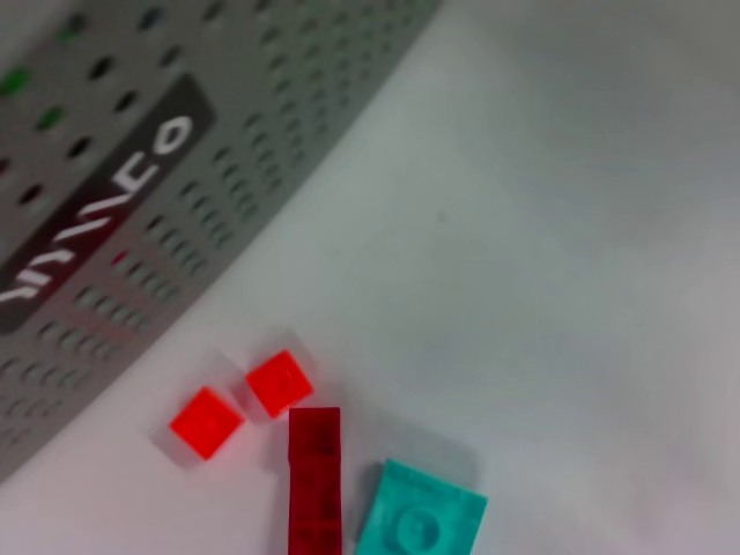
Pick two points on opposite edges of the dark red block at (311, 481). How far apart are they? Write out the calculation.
Physical span ≈ 1.5 cm
Endpoints: (289, 481), (340, 481)
Span in pixels = 340 - 289 = 51 px
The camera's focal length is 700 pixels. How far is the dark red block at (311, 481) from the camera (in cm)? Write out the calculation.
Distance = focal length * physical span / span in pixels = 700 * 1.5 / 51 = 20.6 cm
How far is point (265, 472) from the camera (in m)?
0.22
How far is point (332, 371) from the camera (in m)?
0.22
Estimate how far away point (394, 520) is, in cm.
20.7
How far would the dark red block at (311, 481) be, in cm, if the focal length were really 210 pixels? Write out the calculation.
Distance = focal length * physical span / span in pixels = 210 * 1.5 / 51 = 6.2 cm
